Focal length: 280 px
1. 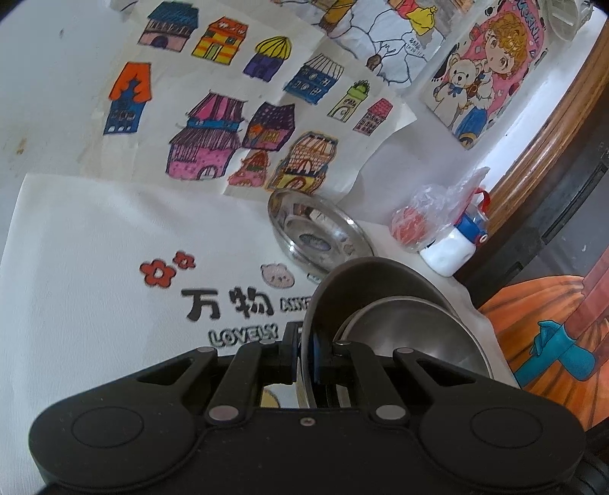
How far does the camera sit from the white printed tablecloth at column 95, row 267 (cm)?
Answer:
18.6cm.
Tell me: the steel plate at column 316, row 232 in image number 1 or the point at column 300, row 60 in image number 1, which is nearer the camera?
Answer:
The point at column 300, row 60 in image number 1.
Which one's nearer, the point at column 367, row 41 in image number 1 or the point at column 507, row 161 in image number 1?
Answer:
The point at column 367, row 41 in image number 1.
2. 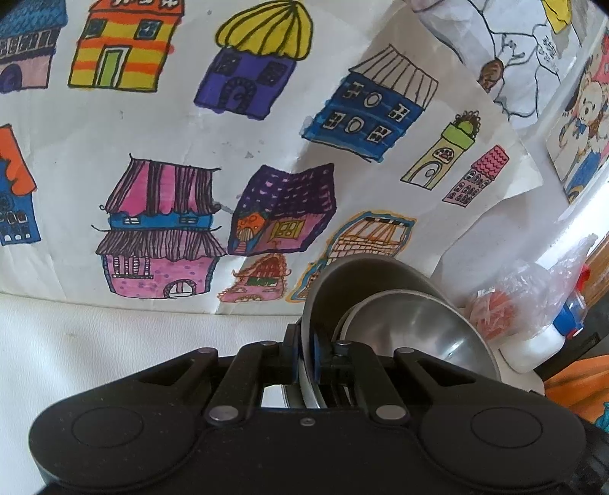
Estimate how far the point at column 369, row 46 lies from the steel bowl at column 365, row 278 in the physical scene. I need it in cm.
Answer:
14.7cm.
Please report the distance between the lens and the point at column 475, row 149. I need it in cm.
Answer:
16.0cm.
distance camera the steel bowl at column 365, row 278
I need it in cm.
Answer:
19.7cm.
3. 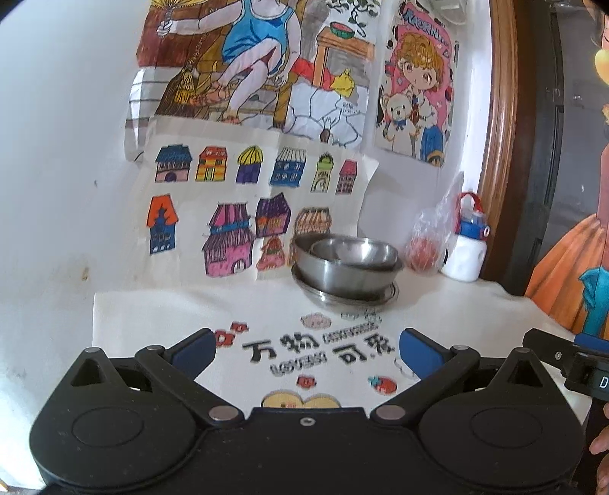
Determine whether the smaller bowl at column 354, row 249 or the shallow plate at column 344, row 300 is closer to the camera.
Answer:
The shallow plate.
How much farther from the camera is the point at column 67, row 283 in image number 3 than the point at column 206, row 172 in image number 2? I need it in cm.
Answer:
16.8cm.
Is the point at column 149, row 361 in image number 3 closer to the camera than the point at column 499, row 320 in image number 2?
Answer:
Yes.
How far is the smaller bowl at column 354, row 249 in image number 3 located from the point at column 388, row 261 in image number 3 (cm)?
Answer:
6.8cm.
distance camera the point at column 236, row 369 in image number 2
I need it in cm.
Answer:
8.0cm.
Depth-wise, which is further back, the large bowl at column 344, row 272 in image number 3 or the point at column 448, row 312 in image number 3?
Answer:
The point at column 448, row 312 in image number 3.
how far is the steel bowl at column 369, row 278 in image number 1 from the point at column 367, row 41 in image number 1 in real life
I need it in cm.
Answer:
27.9cm.
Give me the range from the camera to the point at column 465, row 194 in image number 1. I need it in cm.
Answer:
46.9cm.
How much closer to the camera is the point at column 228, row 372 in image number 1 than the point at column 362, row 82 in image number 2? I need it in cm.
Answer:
3.1cm.
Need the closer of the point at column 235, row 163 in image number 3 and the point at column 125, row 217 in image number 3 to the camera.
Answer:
The point at column 125, row 217 in image number 3.
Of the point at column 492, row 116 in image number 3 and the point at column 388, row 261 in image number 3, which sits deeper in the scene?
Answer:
The point at column 492, row 116 in image number 3.
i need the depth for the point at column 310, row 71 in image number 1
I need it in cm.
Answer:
26.4cm.
